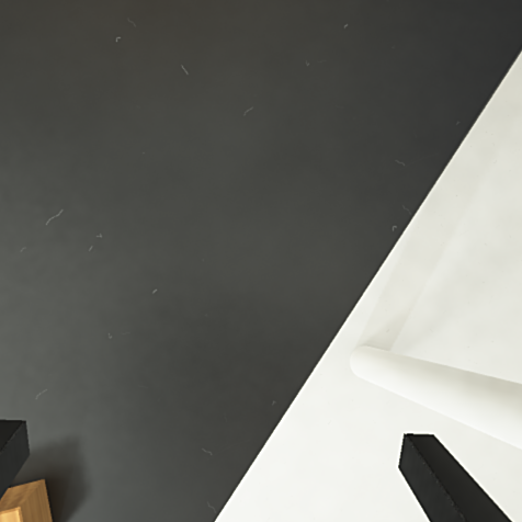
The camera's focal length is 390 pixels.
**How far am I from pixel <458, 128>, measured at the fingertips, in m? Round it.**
0.26

